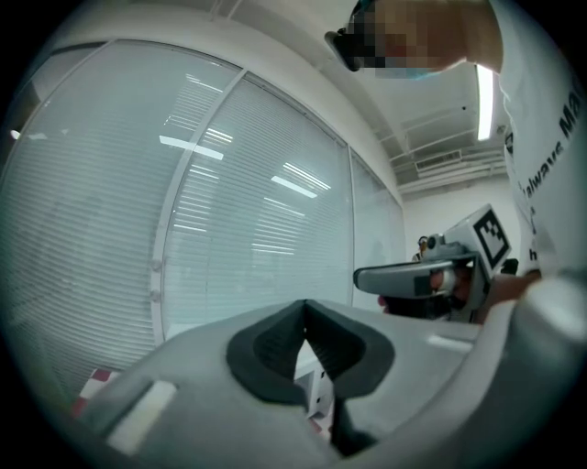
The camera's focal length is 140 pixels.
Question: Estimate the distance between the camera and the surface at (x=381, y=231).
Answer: 1.65 m

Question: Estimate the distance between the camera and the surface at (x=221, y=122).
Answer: 0.55 m

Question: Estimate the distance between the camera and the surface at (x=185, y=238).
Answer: 0.44 m

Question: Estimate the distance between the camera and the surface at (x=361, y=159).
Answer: 1.55 m

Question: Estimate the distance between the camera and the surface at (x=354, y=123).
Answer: 1.66 m

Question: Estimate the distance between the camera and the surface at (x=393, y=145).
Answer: 2.38 m

